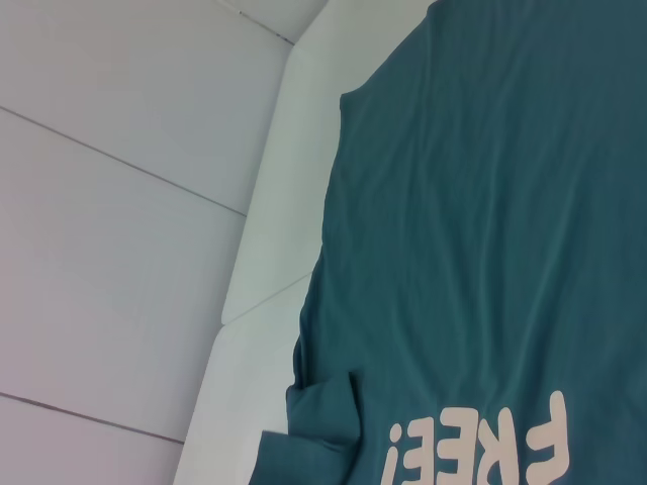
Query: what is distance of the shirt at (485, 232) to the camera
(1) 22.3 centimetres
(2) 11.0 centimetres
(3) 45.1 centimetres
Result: (3) 45.1 centimetres
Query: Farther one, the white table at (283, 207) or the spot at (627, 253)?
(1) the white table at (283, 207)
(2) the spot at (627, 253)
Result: (1) the white table at (283, 207)
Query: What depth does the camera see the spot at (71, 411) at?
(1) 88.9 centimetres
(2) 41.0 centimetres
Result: (1) 88.9 centimetres
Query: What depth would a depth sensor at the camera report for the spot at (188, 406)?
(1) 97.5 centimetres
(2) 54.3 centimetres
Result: (1) 97.5 centimetres
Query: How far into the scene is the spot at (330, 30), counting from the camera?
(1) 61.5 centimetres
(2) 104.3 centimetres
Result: (2) 104.3 centimetres
